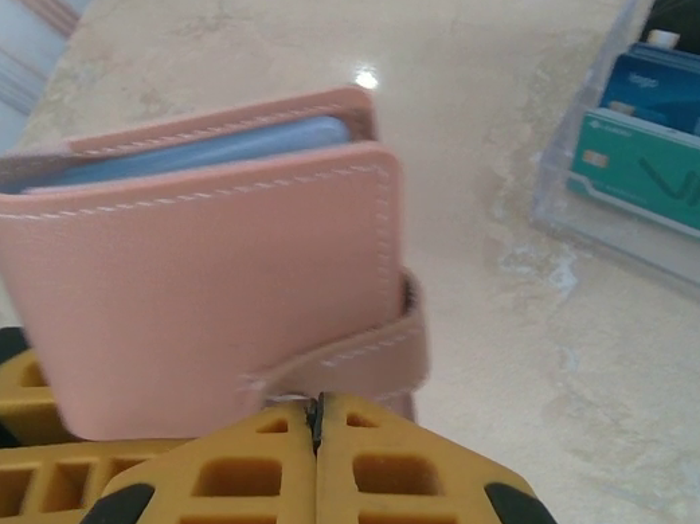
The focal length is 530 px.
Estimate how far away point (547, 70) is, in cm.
32.8
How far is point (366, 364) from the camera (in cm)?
10.5
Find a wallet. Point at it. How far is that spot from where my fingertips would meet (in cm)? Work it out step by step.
Where the fingertips would meet: at (320, 422), depth ~ 9.4 cm
Wallet: at (187, 298), depth ~ 9.3 cm
Forward = object depth - fingertip depth = 9.3 - 9.4 = -0.1 cm
Right of the fingertips ~ -2.3 cm
Down from the fingertips ~ -2.2 cm
Straight-line distance = sqrt(forward**2 + right**2 + down**2) = sqrt((-0.1)**2 + (-2.3)**2 + (-2.2)**2) = 3.2 cm
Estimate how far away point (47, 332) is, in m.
0.10
